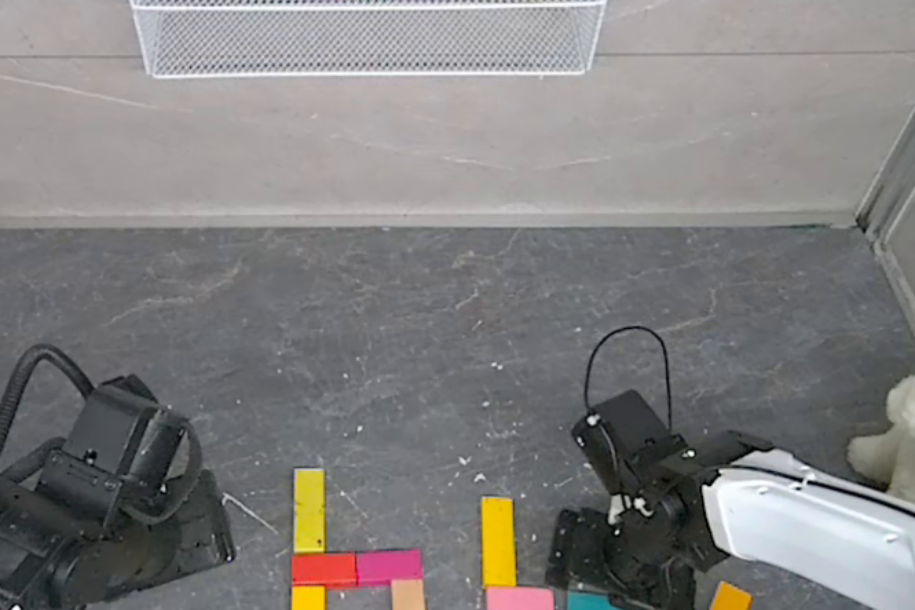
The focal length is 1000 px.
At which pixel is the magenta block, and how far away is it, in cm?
(374, 569), 94.6 cm
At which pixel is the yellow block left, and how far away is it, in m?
(308, 485), 0.993 m
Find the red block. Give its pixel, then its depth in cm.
(308, 569), 95.3 cm
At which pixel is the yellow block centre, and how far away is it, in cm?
(308, 603), 90.7 cm
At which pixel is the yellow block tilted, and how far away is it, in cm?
(497, 511), 97.4 cm
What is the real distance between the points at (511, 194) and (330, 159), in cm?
23.1
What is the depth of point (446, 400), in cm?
107.1
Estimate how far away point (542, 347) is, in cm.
111.6
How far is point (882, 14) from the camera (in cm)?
105.5
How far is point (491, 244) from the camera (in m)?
1.216
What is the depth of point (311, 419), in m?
1.056
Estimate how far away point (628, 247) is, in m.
1.213
